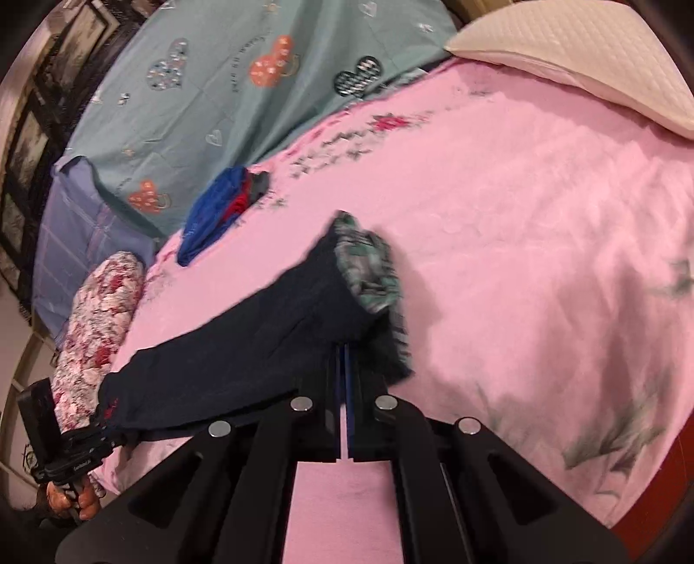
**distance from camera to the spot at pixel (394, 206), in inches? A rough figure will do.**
10 inches.

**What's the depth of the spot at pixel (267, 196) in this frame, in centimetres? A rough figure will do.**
49 centimetres.

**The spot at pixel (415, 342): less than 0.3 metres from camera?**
Yes.

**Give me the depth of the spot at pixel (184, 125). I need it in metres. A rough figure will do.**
0.56 metres.

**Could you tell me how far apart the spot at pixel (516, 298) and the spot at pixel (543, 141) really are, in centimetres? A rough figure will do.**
21 centimetres.

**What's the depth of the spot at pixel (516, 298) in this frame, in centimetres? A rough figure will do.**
12 centimetres.

